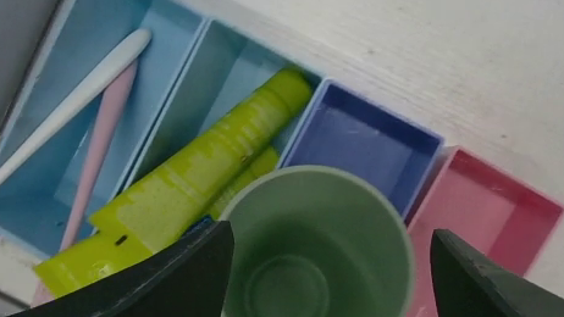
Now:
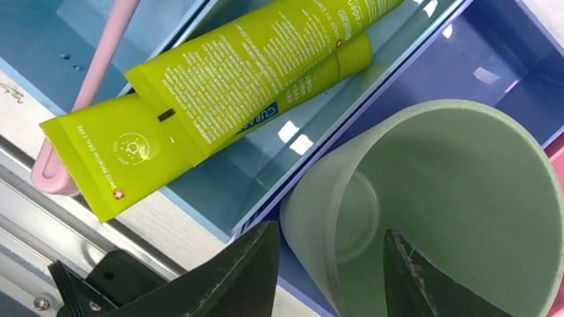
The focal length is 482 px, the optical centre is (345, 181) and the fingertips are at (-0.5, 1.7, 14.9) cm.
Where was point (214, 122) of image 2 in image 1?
[156, 237]
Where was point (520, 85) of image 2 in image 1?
[415, 152]
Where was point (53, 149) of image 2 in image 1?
[44, 287]
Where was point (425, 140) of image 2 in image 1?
[306, 208]
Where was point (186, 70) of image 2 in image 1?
[131, 205]
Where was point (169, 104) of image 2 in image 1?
[122, 232]
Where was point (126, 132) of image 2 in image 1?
[96, 261]
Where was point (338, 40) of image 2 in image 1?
[242, 157]
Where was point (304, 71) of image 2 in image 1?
[222, 185]
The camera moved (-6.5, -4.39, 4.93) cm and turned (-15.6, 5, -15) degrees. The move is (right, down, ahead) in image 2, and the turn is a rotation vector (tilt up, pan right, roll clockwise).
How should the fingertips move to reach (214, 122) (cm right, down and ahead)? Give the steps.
In image 1: (156, 237)
Lens distortion: small
Corrected for the turn = (156, 237) rotated by (15.6, -5, 15) degrees = (111, 46)
Parallax in x = 111 − 214 = -103 px
Pixels from centre = 111 − 345 = -234 px
Depth = (focal length × move right − pixels from centre × move ahead) ÷ parallax = (482 × (-6.5) − (-234) × 4.93) ÷ (-103) = (-3133 − (-1153.62)) ÷ (-103) = -1979.38 ÷ (-103) = 19.2 cm
Right of the camera = (x − centre x) × depth ÷ focal length = (214 − 345) × 19.2 ÷ 482 = -5.2 cm
Down from the camera = (y − centre y) × depth ÷ focal length = (122 − 181) × 19.2 ÷ 482 = -2.4 cm
From the fingertips = (right, down, depth) − fingertips = (-5.2, -2.4, 19.2) − (-0.5, 1.7, 14.9) = (-4.7, -4.1, 4.3) cm
Between the fingers? no
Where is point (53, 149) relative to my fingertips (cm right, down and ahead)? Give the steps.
In image 1: (44, 287)
Lens distortion: small
Corrected for the turn = (44, 287) rotated by (15.6, -5, 15) degrees = (-19, 66)
Parallax in y = 66 − 149 = -83 px
Pixels from centre = 66 − 181 = -115 px
Depth = (focal length × move down − pixels from centre × move ahead) ÷ parallax = (482 × (-4.39) − (-115) × 4.93) ÷ (-83) = (-2115.98 − (-566.95)) ÷ (-83) = -1549.03 ÷ (-83) = 18.7 cm
Right of the camera ≈ -11.5 cm
Down from the camera ≈ -1.2 cm
From the fingertips = (right, down, depth) − fingertips = (-11.5, -1.2, 18.7) − (-0.5, 1.7, 14.9) = (-11.0, -2.9, 3.8) cm
Between the fingers? no
